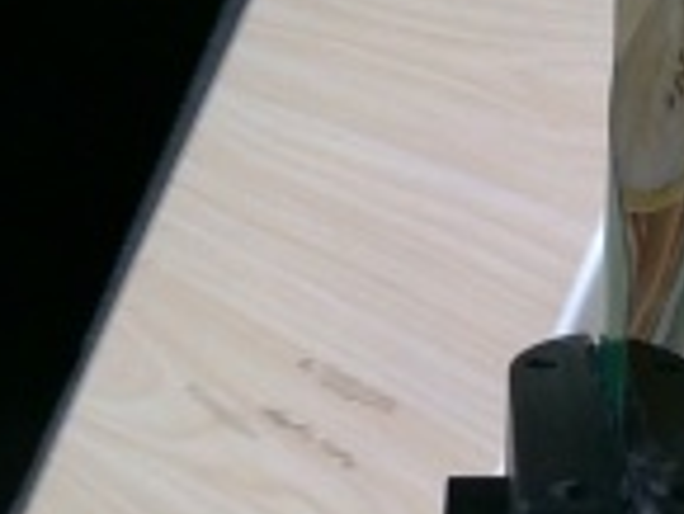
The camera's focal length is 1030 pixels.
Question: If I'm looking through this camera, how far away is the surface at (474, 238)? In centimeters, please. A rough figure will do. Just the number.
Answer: 37

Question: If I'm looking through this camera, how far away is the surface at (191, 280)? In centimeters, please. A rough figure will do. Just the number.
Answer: 45

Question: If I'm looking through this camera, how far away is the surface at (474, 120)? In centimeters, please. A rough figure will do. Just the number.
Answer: 38

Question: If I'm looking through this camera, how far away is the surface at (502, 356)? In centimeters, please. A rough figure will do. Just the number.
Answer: 35

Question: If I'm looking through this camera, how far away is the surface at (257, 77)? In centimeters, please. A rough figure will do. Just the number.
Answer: 46

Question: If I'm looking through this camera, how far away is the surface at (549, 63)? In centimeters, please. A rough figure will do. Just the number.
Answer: 37

